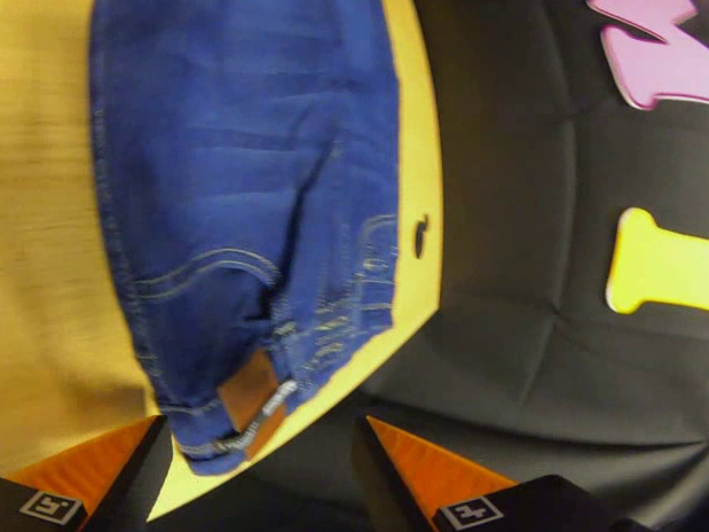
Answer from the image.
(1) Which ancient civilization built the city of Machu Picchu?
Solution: The Inca
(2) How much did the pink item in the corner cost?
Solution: The photo can't tell us what it cost.
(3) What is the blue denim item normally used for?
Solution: Being worn as clothing
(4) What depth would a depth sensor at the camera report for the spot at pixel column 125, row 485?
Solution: 7.0 centimeters
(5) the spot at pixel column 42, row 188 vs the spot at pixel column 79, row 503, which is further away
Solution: The spot at pixel column 42, row 188
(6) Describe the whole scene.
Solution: A folded pair of blue jeans lies on a light wooden surface, beside a creased black covering. Pink and yellow shapes sit on the black area at the right. Two orange and black gripper fingers with square printed markers reach in from the bottom edge.
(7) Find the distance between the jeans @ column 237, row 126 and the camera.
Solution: 16.1 centimeters
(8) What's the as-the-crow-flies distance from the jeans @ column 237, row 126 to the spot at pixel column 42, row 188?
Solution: 9.9 centimeters
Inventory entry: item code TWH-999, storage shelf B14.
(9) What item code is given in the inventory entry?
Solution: TWH-999
